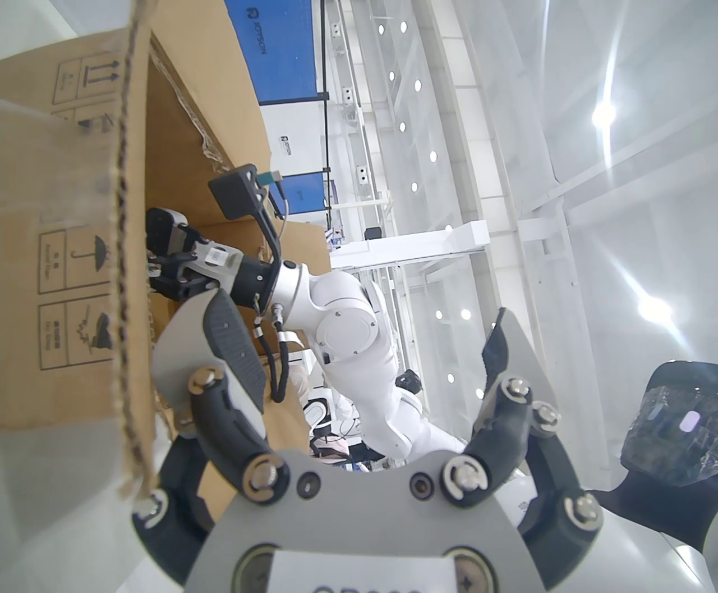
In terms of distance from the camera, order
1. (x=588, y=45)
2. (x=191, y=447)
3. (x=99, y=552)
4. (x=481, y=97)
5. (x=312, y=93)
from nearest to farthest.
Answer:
(x=191, y=447), (x=99, y=552), (x=312, y=93), (x=588, y=45), (x=481, y=97)

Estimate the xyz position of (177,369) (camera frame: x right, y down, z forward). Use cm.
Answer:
(-5.6, 2.2, 7.8)

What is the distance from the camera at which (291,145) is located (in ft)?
10.750

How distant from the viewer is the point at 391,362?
36.7 cm

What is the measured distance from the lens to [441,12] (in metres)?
5.099

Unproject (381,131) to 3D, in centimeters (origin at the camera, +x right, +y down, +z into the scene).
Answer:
(40.2, -426.6, 684.5)

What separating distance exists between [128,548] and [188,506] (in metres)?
0.338

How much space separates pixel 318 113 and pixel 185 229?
319.0 centimetres

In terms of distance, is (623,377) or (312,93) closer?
(312,93)

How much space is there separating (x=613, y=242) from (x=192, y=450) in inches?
212.42

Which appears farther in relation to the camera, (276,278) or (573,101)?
(573,101)

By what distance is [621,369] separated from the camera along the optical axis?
3.947m

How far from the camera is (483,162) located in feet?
16.664

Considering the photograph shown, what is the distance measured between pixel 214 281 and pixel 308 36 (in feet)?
9.000

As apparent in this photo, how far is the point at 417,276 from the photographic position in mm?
7261

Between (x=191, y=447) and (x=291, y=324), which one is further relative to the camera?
(x=291, y=324)

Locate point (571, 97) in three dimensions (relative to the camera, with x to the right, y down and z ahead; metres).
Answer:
(3.139, -3.045, 3.819)

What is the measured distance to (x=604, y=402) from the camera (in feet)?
13.830

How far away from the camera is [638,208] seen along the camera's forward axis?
3.502 m

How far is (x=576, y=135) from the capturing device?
3891 mm

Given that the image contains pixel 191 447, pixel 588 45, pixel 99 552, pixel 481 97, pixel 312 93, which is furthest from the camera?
pixel 481 97

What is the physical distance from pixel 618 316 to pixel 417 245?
11.870 feet

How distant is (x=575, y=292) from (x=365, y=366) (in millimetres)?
5330
